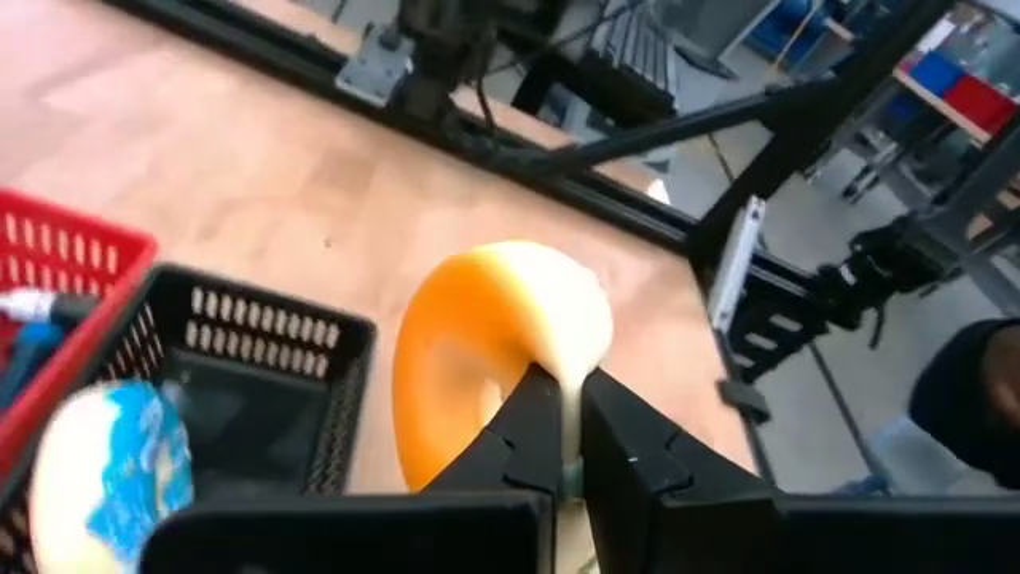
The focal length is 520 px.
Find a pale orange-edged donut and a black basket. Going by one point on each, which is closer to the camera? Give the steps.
Pale orange-edged donut: pixel (507, 310), depth ≈ 10.7 cm
Black basket: pixel (263, 353), depth ≈ 28.6 cm
Comparison: 10.7 < 28.6
Answer: pale orange-edged donut
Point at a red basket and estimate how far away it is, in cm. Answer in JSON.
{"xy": [69, 254], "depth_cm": 25.5}
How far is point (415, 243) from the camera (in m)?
0.425
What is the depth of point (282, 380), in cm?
29.4
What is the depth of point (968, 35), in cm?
359.6
